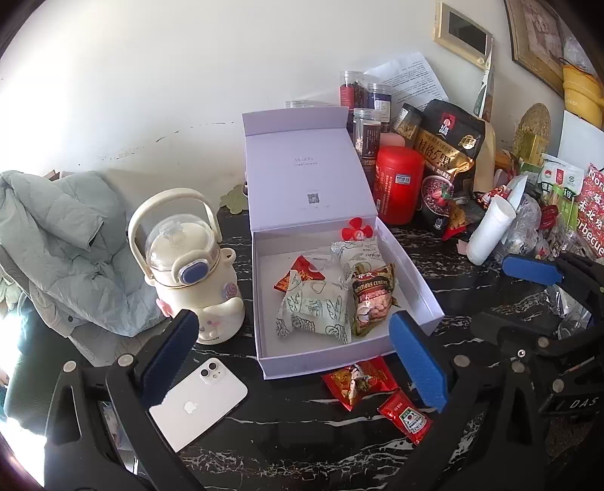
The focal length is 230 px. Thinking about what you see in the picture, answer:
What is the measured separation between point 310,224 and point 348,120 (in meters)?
0.273

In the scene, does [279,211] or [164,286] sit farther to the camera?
[279,211]

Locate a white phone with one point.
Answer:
[198,402]

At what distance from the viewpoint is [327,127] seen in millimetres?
464

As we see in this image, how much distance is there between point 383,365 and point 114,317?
2.209 ft

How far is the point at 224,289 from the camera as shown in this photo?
23.1cm

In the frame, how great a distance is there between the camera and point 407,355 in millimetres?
84

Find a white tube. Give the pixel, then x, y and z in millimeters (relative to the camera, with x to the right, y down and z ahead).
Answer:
[489,230], at (354, -20, 312)

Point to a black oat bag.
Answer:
(449,151)

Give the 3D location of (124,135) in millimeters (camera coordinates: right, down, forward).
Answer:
(-546, -341, 537)

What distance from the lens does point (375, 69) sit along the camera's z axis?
43.7 cm

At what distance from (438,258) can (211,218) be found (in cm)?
39.6

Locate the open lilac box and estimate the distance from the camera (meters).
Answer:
[412, 280], 0.301 meters

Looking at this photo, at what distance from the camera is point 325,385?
23.2 cm

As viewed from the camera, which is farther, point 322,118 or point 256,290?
point 322,118

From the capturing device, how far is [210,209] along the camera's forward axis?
0.221 m

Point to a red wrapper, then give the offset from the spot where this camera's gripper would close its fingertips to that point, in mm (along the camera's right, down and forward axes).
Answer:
(298, 274), offset (5, 8, 174)

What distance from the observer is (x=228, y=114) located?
0.535 m

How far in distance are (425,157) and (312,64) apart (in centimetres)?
35.4

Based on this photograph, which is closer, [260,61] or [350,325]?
[350,325]

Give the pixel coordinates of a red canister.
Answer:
[398, 185]

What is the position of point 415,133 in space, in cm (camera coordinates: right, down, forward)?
(29.2, -26.3, 46.5)

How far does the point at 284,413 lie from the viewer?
8.15 inches
